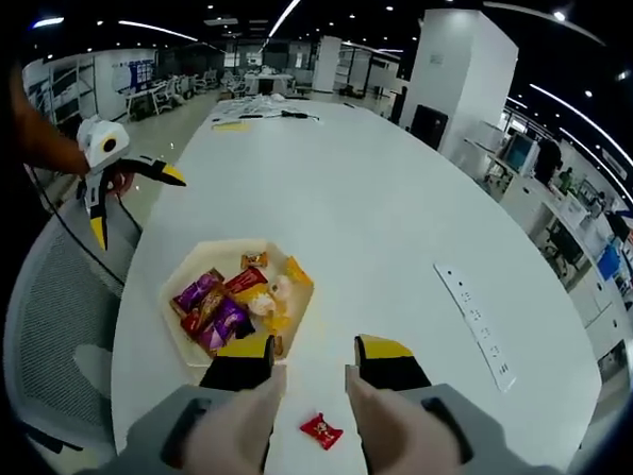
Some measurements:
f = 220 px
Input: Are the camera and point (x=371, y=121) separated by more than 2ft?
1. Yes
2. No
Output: 1
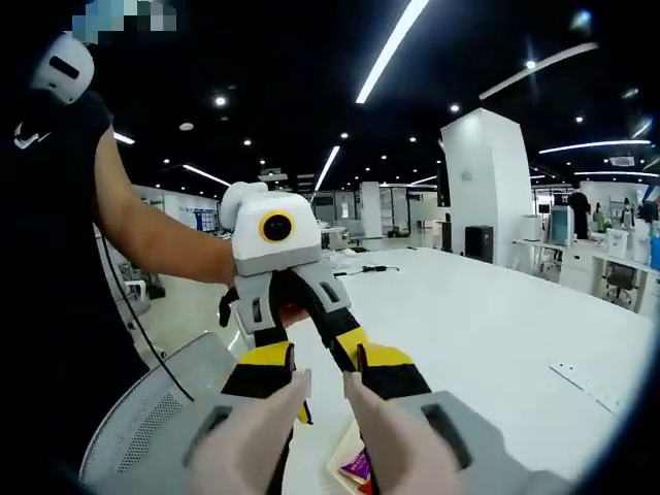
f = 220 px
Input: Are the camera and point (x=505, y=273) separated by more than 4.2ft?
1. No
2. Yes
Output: 1
